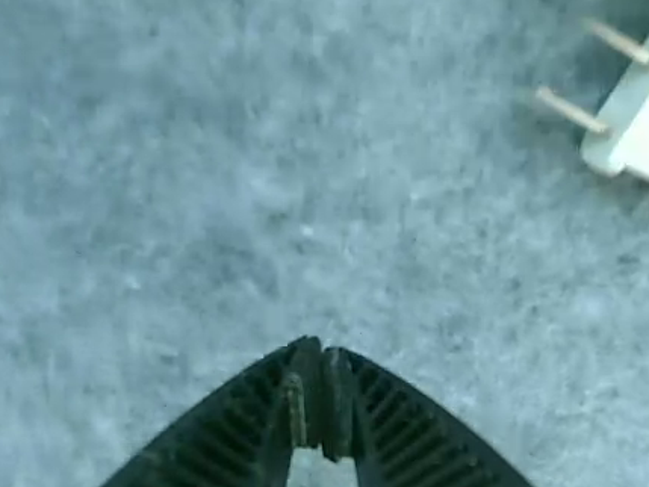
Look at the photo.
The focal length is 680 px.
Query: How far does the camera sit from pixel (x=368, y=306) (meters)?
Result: About 0.134 m.
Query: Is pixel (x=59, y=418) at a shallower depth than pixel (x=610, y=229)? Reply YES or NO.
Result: NO.
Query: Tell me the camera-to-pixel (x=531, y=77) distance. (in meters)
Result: About 0.118 m.
